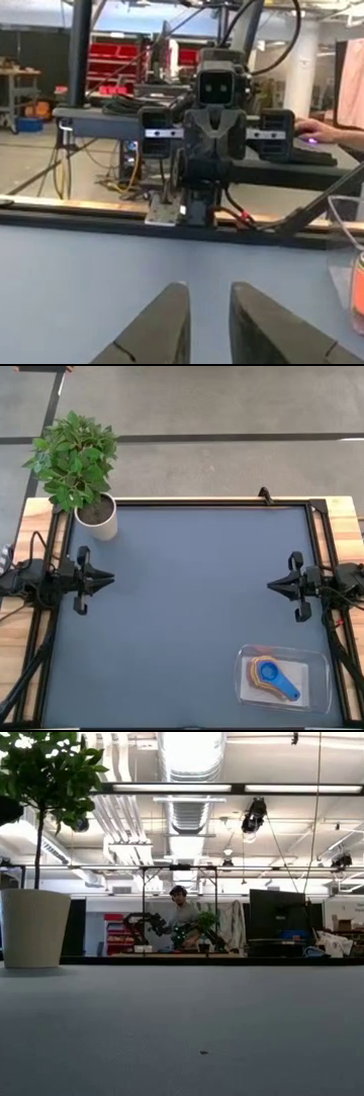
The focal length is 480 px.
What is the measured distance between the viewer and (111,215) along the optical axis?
32.27 inches

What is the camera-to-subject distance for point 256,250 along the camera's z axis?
2.369ft

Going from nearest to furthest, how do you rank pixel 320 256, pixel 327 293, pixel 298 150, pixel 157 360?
pixel 157 360 < pixel 327 293 < pixel 320 256 < pixel 298 150

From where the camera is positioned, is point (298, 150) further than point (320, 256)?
Yes

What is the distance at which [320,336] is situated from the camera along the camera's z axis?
3.00 inches

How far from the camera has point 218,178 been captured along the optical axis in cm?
75.5

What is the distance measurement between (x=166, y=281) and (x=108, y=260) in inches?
3.70

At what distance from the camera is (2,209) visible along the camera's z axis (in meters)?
0.798

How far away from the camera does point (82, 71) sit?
4.076ft

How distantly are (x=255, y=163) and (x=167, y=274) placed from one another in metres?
0.570

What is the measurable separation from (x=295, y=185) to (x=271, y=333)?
1.086 metres

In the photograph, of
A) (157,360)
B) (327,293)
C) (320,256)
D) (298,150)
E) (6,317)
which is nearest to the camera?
(157,360)

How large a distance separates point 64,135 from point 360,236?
80.8 cm

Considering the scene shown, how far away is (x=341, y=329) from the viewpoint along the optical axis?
19.96 inches

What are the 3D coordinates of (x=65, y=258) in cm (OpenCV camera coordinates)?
(-15.8, 10.4, 64.1)

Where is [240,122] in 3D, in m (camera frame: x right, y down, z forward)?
(0.069, -0.071, 0.587)

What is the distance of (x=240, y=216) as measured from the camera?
0.796 metres

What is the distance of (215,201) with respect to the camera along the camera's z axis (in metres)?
0.770

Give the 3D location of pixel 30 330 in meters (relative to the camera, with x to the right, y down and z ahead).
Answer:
(-0.150, 0.146, 0.457)

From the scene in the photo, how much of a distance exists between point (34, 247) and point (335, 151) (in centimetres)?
88.8

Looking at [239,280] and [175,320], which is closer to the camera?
[175,320]

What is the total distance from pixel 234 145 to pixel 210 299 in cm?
18.6
